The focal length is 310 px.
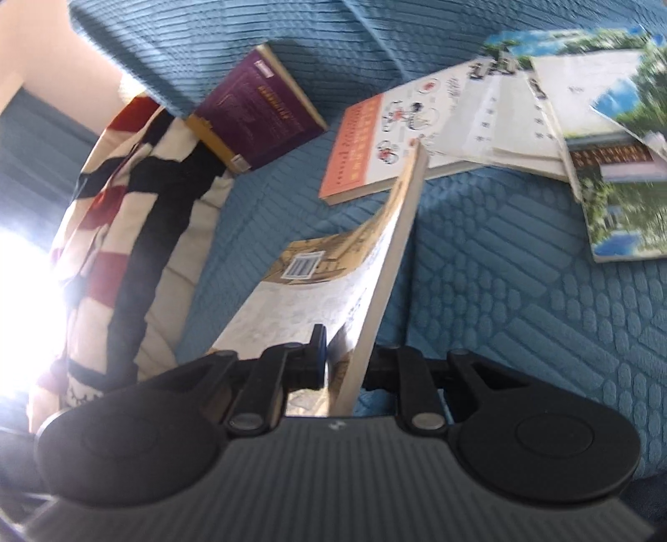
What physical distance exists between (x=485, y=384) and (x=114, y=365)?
1.585ft

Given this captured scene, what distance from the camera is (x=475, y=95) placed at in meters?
0.231

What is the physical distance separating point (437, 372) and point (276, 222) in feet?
1.047

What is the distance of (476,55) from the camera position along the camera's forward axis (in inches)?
9.99

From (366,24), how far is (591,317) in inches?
12.79

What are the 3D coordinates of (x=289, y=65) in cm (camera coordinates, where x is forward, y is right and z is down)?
(34.0, -6.3, -25.6)

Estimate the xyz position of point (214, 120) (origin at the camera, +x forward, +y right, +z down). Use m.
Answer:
(0.431, -0.199, -0.228)

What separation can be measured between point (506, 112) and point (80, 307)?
0.639 metres

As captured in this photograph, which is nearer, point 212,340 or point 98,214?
point 212,340

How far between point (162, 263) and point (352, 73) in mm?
400

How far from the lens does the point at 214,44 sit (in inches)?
12.65

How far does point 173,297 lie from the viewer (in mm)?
449

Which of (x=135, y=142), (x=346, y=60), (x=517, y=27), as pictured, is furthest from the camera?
(x=135, y=142)

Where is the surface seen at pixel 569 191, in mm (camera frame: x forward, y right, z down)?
(152, 146, -45)

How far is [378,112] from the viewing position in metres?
0.309

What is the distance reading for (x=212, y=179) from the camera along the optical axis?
51.1 cm

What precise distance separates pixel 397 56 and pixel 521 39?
5.59 inches

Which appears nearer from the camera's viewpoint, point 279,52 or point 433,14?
point 433,14

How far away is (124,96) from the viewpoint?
188.5 centimetres

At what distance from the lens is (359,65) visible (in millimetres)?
317

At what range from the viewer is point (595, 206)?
13.1 cm

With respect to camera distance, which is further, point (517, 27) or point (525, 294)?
point (517, 27)

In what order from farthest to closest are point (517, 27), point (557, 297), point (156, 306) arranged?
1. point (156, 306)
2. point (517, 27)
3. point (557, 297)
